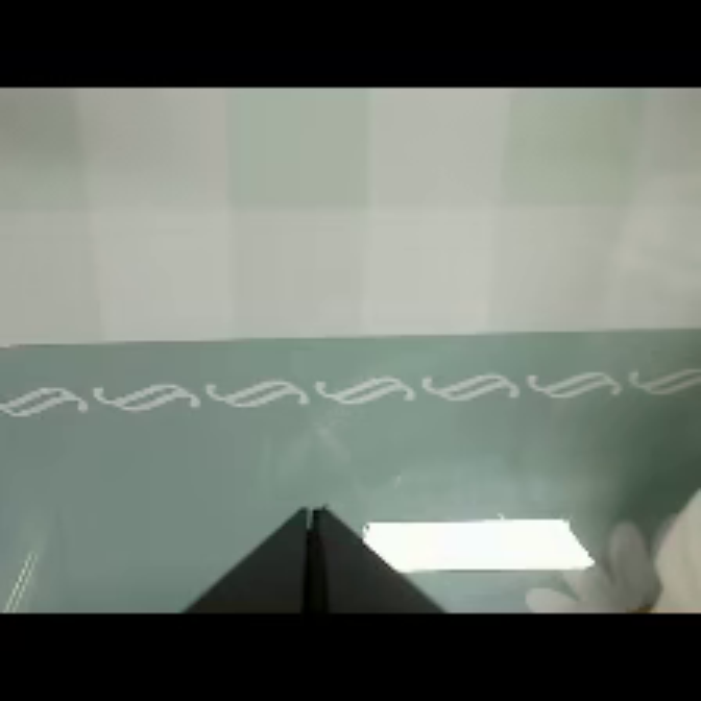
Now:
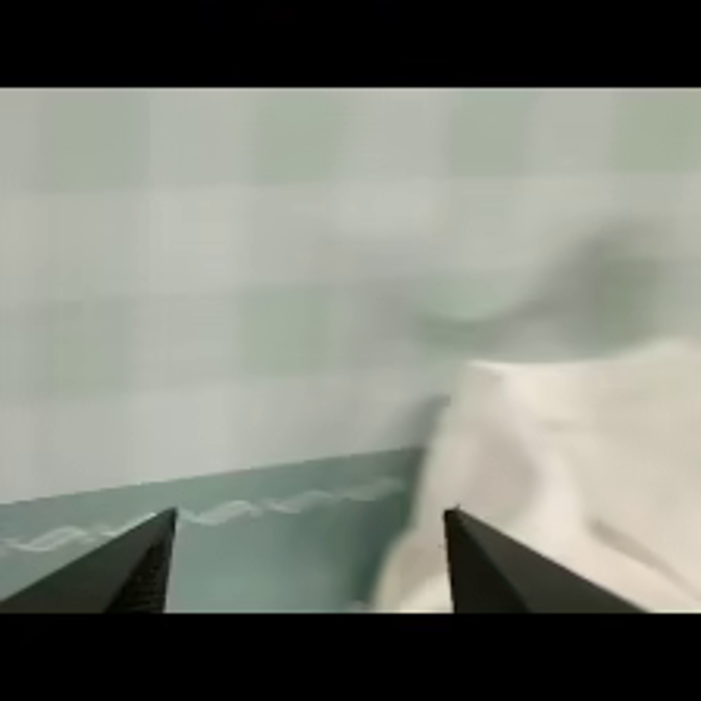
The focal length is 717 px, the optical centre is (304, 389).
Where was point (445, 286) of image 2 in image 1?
out of view
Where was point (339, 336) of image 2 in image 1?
[631, 173]
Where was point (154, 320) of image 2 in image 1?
[379, 125]
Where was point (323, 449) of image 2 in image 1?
[569, 329]
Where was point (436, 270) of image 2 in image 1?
out of view
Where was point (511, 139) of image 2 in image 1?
out of view
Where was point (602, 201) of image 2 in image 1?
out of view
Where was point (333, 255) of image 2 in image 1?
out of view
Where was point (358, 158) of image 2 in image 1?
out of view
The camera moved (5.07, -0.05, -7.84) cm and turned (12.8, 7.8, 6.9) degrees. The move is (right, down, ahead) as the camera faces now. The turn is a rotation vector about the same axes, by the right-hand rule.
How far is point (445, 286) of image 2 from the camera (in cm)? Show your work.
In image 1: out of view, so can't triangulate
Depth ≈ 34.3 cm
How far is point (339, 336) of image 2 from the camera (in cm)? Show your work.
In image 1: (631, 173)
Lens distortion: small
Corrected for the turn = (631, 173) rotated by (-12.8, -7.8, -6.9) degrees = (492, 317)
Parallax in x = 492 − 339 = 153 px
Pixels from centre = 492 − 304 = 188 px
Depth = (focal length × move right − pixels from centre × move ahead) / parallax = (717 × 5.07 − 188 × (-7.84)) / 153 = (3635.19 − (-1473.92)) / 153 = 5109.11 / 153 = 33.4 cm
